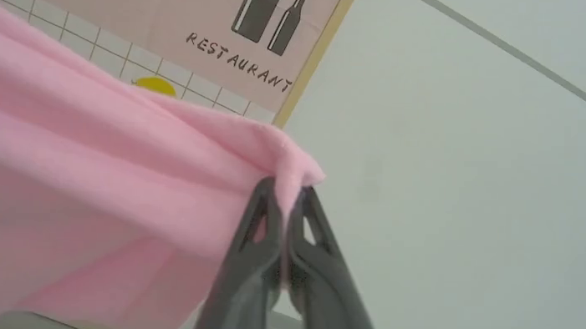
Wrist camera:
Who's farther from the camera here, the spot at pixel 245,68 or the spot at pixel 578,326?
Of the spot at pixel 245,68 and the spot at pixel 578,326, the more remote from the camera is the spot at pixel 578,326.
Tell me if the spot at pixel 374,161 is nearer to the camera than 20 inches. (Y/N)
N
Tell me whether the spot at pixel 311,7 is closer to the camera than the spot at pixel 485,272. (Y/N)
Y
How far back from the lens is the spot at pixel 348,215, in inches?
The spot at pixel 348,215 is at a depth of 37.2 inches.
